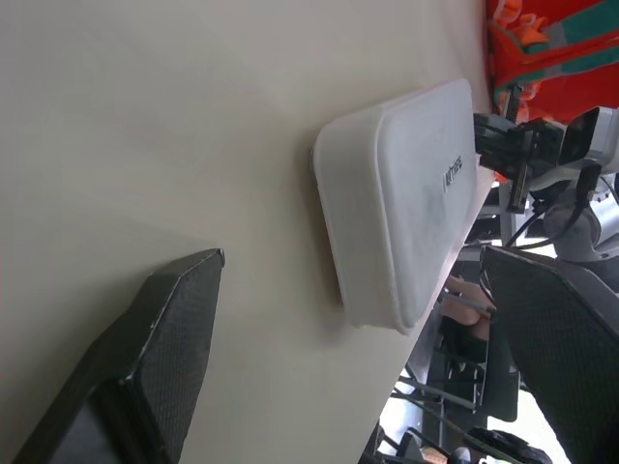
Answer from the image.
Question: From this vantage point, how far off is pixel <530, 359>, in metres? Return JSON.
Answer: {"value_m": 0.077}

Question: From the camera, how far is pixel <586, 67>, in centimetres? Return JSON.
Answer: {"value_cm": 41.7}

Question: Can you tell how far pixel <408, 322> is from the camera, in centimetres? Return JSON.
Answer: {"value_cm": 13.3}

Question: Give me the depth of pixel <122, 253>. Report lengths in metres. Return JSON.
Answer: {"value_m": 0.083}

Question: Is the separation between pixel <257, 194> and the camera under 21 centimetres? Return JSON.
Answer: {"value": true}

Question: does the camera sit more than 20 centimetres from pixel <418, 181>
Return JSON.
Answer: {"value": false}

